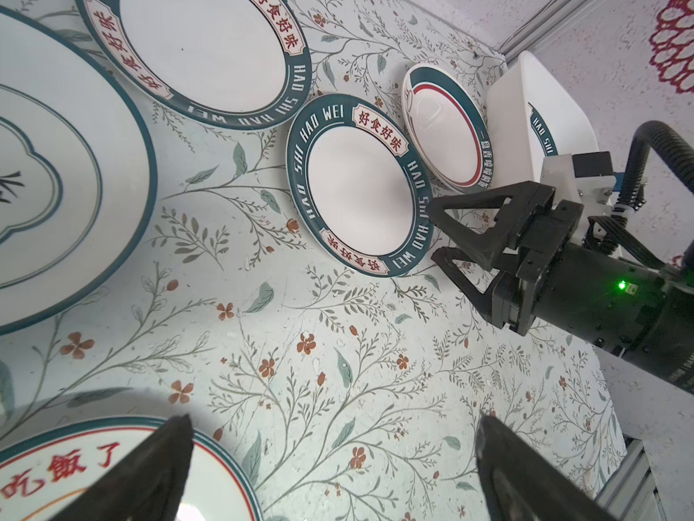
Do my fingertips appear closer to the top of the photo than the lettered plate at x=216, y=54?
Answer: no
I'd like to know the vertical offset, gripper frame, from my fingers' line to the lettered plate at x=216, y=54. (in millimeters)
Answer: up by 119 millimetres
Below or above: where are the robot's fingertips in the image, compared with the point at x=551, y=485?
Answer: above
